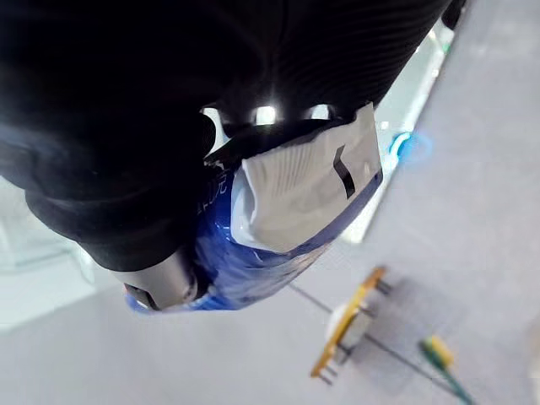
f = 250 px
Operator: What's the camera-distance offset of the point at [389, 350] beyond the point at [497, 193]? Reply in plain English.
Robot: By about 178 mm.
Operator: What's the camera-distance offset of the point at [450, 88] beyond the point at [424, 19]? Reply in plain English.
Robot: By about 289 mm.
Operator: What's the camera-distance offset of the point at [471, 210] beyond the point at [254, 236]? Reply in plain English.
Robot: By about 310 mm.
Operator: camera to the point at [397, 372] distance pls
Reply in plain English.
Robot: About 528 mm.
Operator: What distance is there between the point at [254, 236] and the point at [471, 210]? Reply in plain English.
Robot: Looks like 439 mm.
